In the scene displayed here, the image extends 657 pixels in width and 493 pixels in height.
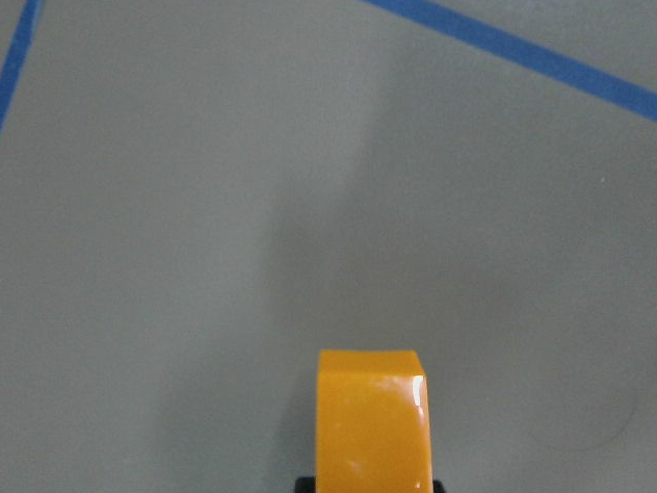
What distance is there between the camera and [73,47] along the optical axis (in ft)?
0.747

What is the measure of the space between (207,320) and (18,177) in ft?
0.385

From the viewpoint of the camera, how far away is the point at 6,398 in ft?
0.804

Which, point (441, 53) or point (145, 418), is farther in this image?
point (145, 418)

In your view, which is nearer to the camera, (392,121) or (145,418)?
(392,121)

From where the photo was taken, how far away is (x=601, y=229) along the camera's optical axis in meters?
0.208

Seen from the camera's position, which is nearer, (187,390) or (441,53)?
(441,53)

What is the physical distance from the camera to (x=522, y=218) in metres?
0.212

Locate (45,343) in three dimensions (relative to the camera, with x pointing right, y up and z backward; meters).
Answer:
(-0.142, -0.049, -0.241)

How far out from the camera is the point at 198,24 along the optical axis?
0.220m

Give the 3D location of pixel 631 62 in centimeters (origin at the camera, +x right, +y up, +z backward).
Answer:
(12.8, 7.8, -20.2)

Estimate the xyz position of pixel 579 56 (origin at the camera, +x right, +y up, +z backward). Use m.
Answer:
(0.107, 0.081, -0.204)

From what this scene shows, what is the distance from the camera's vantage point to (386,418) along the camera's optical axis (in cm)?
14.1

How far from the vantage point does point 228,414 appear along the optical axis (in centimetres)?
23.3

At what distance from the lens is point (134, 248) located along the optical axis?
232mm

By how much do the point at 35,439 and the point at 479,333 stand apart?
0.227 meters

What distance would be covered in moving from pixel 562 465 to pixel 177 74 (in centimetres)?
25.2

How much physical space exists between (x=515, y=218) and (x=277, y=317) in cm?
11.7

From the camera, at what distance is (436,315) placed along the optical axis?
0.219 meters

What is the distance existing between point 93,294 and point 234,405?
0.088m

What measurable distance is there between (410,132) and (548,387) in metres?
0.130
